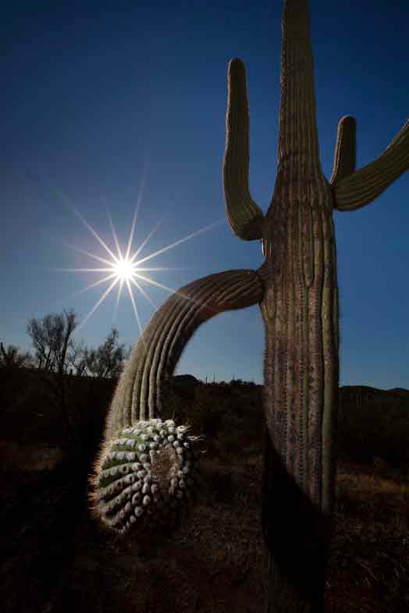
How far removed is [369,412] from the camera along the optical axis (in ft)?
42.4

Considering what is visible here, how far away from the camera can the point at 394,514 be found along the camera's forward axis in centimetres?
531

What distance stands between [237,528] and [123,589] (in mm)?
1934

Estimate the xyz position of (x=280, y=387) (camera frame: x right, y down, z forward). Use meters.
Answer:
(0.51, 0.55, 2.00)

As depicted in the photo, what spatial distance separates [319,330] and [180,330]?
0.99m

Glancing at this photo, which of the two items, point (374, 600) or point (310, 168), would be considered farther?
point (374, 600)

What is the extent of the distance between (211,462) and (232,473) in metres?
1.14

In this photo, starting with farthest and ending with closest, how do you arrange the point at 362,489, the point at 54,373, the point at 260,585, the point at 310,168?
the point at 54,373
the point at 362,489
the point at 260,585
the point at 310,168

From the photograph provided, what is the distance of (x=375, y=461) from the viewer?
29.0 ft

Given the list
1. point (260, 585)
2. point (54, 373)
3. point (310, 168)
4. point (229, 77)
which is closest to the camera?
point (310, 168)

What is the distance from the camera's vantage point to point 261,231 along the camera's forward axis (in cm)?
254

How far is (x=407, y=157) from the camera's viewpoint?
2643mm

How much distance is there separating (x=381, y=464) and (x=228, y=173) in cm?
957

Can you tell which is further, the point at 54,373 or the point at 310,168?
the point at 54,373

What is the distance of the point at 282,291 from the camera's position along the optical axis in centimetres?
210

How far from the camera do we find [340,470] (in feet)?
26.8

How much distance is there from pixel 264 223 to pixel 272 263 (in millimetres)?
442

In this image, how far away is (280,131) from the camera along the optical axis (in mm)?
2660

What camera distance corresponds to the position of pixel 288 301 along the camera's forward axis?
2.06 m

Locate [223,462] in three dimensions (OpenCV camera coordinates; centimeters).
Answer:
(53, 437, 835)

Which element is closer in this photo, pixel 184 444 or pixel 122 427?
pixel 184 444

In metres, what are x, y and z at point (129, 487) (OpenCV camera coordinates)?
(-0.25, 0.61, 1.01)

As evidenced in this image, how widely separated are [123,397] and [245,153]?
265 centimetres
